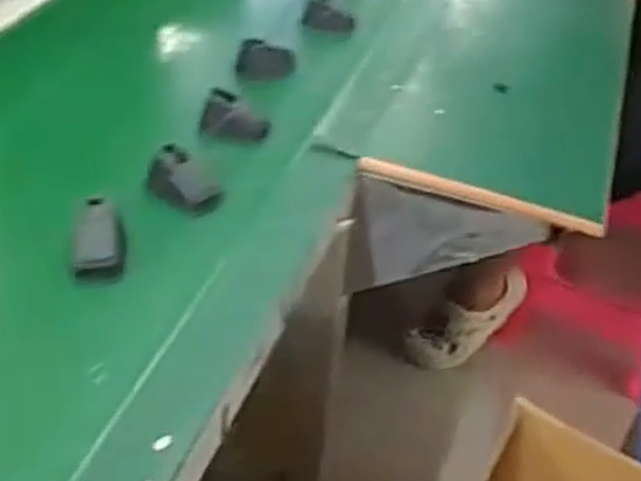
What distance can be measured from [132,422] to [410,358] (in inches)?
42.22

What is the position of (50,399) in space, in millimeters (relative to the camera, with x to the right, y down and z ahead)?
(-350, 207, 1115)

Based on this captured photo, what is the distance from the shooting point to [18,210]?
106.4cm

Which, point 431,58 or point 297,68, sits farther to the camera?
point 431,58

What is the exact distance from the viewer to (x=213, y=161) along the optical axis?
83.5 cm

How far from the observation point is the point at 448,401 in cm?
158.0

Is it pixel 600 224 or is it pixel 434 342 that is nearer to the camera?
pixel 600 224

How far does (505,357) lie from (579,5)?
0.65 meters

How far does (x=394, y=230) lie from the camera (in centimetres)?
87.2

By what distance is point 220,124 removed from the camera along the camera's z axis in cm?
84.5

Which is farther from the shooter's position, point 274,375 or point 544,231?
point 274,375

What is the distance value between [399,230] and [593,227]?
0.19m

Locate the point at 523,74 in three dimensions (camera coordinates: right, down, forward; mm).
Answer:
(250, -204, 1043)

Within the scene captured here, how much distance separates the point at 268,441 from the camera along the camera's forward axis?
128.7 cm

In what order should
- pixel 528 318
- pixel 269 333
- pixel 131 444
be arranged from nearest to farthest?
pixel 131 444, pixel 269 333, pixel 528 318

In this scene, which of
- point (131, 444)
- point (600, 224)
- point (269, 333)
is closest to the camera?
point (131, 444)

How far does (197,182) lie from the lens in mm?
749

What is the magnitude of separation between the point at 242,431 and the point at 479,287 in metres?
0.54

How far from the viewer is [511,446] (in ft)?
2.77

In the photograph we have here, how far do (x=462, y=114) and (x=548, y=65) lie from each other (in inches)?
7.63

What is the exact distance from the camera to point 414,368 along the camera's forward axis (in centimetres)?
161.0

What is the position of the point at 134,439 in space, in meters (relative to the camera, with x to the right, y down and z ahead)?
(-0.123, 0.132, 0.567)

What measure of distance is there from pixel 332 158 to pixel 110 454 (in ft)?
1.32
